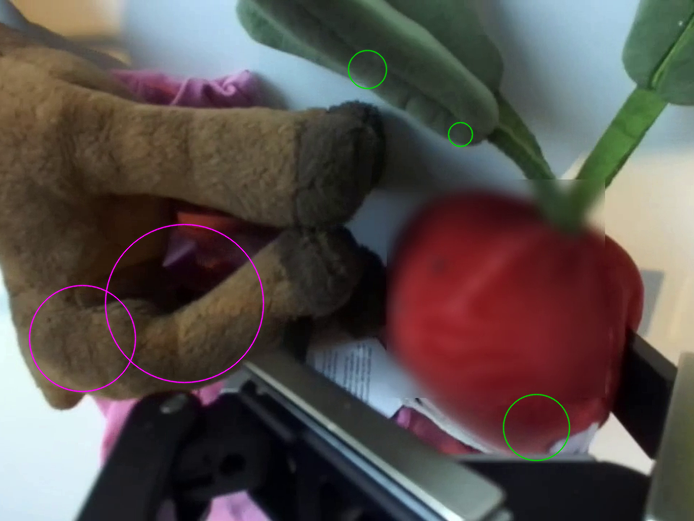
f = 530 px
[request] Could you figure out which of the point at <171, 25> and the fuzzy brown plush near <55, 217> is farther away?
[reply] the point at <171, 25>
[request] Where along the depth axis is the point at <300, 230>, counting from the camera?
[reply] 141 millimeters
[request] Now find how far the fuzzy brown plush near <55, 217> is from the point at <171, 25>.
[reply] 84 millimeters
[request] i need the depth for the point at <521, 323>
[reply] 124 millimeters
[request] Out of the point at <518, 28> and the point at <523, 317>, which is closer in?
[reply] the point at <523, 317>
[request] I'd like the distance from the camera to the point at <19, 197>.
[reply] 134 millimeters
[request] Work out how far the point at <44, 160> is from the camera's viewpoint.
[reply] 132 millimeters
